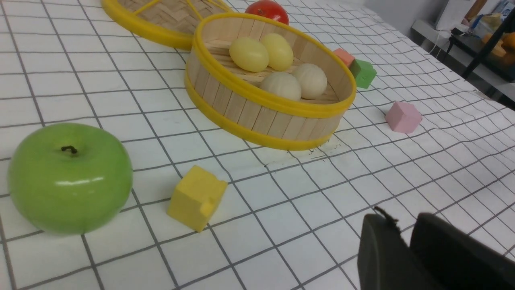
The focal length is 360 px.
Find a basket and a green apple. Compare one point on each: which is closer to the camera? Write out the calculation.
Basket: at (283, 124), depth: about 40.6 cm
Green apple: at (70, 167), depth: about 23.4 cm
Depths: 23.4 < 40.6
Answer: green apple
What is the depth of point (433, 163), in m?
0.53
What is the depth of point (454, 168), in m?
0.54
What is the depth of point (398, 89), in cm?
68.0
